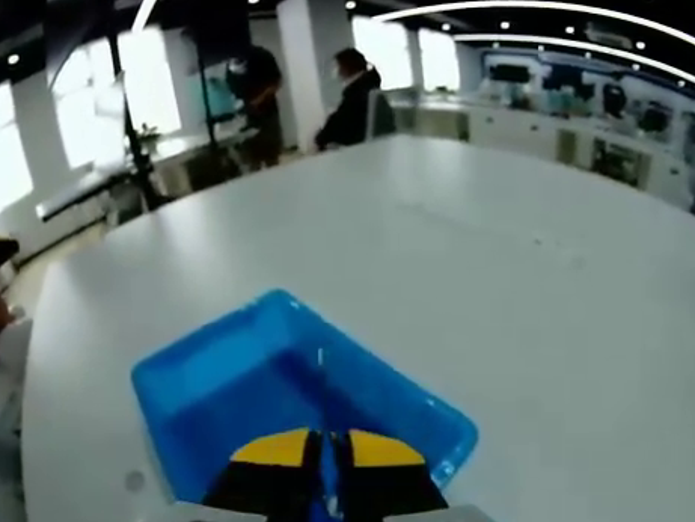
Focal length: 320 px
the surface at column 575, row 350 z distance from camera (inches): 8
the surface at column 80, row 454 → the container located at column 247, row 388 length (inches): 6
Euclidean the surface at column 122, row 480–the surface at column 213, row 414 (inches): 3
